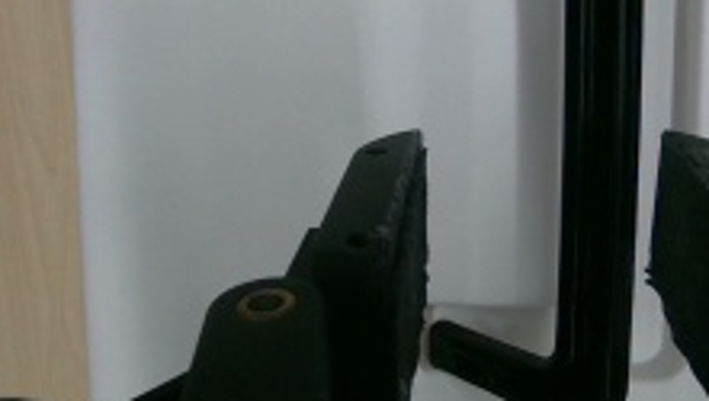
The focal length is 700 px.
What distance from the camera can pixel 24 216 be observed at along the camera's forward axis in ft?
1.169

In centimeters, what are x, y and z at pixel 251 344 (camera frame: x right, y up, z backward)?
(-0.9, -1.4, -7.0)

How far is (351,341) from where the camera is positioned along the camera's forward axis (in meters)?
0.081

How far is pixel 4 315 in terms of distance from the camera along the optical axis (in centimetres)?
36.9

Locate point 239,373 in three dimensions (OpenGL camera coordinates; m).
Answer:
(-0.010, -0.015, -0.066)

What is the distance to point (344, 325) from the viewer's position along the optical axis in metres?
0.080

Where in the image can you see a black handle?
(595, 142)

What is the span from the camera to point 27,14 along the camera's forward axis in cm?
33.7

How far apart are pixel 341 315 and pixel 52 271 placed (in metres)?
0.310

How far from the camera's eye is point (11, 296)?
0.366m

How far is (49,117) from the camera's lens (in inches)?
13.53

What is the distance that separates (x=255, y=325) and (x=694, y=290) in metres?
0.057

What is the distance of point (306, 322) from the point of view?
0.237 feet
